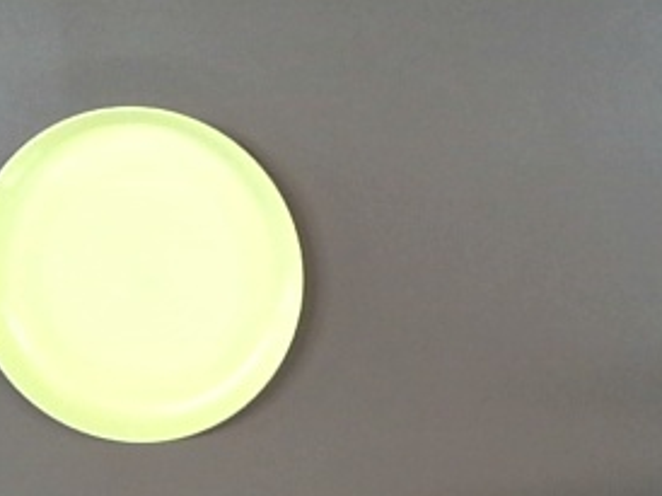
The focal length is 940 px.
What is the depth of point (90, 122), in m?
0.50
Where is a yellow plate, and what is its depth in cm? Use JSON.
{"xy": [136, 274], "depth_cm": 52.5}
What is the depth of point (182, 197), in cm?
51.5
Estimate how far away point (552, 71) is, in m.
0.50
